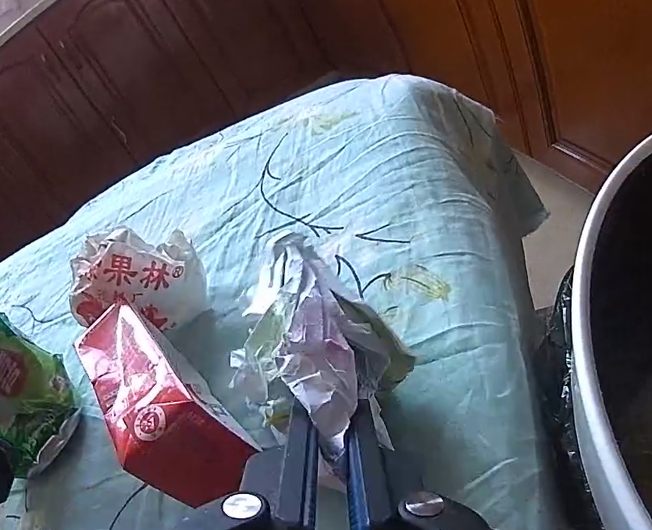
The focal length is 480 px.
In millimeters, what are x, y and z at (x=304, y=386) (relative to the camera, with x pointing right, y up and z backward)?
(-5, -30, -116)

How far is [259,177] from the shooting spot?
298 millimetres

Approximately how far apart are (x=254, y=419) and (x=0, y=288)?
0.376 m

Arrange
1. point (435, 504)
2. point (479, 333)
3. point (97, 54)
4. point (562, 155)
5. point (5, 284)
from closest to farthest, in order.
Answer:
point (435, 504) → point (479, 333) → point (5, 284) → point (562, 155) → point (97, 54)

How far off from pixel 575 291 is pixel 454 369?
0.156 ft

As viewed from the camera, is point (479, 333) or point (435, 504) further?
point (479, 333)

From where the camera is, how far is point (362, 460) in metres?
0.093

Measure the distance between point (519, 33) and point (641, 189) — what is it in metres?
0.618

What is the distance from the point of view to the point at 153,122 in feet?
4.560

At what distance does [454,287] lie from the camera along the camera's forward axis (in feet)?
0.555

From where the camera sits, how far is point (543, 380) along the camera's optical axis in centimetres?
14.2

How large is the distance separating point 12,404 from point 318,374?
0.180m

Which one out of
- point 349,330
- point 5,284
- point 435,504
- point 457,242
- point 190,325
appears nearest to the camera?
point 435,504

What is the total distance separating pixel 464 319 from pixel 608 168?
64.4cm

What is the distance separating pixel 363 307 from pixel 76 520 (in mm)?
161

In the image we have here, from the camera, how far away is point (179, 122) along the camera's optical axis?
142.3 cm

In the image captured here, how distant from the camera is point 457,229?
7.62 inches

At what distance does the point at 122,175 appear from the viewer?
4.698 feet

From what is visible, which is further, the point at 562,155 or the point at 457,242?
the point at 562,155

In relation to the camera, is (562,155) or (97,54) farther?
(97,54)

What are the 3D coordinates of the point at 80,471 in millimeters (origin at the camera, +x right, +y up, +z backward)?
(-116, -96, -190)

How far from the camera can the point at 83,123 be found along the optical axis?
1.296m

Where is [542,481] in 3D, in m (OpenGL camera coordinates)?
(0.061, -0.061, -0.116)
